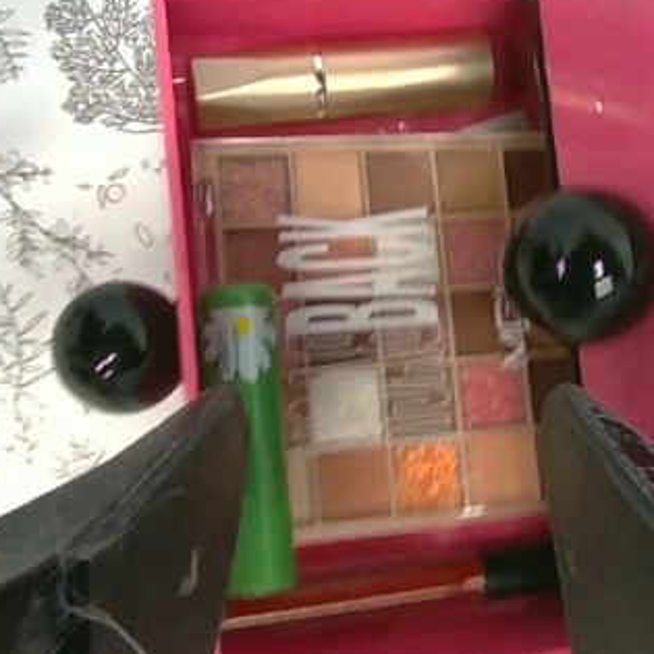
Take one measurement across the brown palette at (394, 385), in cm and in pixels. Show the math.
Actual size ≈ 10.0 cm
Endpoints: (367, 137), (410, 523)
Size in pixels = √((410 − 367)² + (523 − 137)²) = 388 px
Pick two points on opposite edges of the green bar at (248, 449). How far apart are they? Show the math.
Actual size ≈ 6.8 cm
Endpoints: (232, 283), (263, 595)
Size in pixels = √((263 − 232)² + (595 − 283)²) = 314 px
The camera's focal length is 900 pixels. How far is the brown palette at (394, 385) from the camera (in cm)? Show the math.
Distance from the camera = focal length × actual size ÷ size in pixels = 900 × 10.0 ÷ 388 = 23.2 cm
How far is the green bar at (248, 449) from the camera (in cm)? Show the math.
Distance from the camera = focal length × actual size ÷ size in pixels = 900 × 6.8 ÷ 314 = 19.5 cm
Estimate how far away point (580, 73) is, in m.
0.192
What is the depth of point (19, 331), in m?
0.276
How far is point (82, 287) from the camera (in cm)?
28.5
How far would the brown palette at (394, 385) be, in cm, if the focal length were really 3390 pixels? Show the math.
Distance from the camera = focal length × actual size ÷ size in pixels = 3390 × 10.0 ÷ 388 = 87.4 cm
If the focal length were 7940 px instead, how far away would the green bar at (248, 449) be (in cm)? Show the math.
Distance from the camera = focal length × actual size ÷ size in pixels = 7940 × 6.8 ÷ 314 = 171.9 cm
